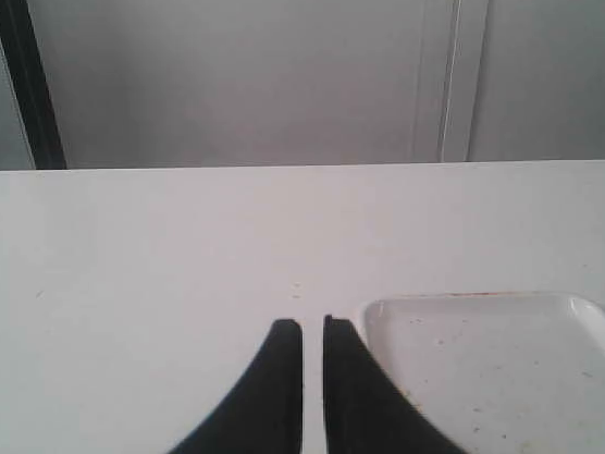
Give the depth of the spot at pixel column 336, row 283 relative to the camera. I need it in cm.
It's about 43.4 cm away.
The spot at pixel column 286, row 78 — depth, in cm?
That's 89.1 cm.
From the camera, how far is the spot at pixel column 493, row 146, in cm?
About 95.9 cm from the camera.
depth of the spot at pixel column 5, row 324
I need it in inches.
About 15.8 in from the camera.
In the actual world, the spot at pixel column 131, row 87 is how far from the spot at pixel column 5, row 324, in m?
0.596 m
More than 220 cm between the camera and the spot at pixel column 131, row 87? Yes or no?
No.
